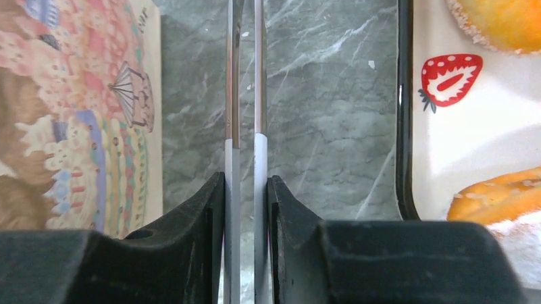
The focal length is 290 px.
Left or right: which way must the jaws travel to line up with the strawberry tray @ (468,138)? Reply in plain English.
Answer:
Confirmed: right.
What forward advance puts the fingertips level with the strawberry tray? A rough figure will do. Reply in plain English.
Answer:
I'd say 3 cm.
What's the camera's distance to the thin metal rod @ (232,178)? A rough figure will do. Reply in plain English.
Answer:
The depth is 14 cm.
